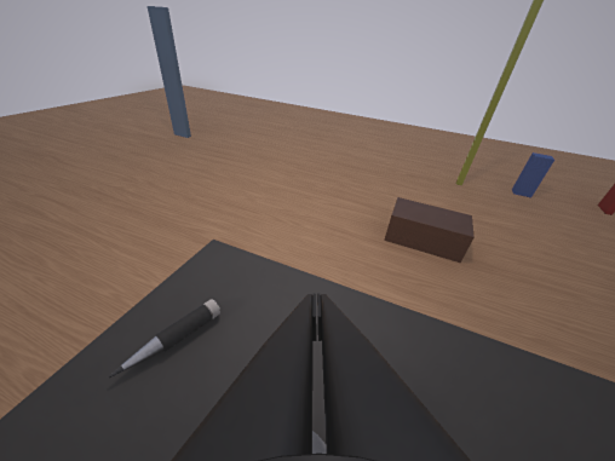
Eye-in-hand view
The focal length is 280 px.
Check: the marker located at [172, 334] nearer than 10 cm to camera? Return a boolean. false
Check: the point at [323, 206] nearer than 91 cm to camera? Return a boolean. false
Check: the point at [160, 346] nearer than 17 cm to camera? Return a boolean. false
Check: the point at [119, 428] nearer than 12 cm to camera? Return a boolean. false
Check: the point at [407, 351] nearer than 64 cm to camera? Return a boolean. true
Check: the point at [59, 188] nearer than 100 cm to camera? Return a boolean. false
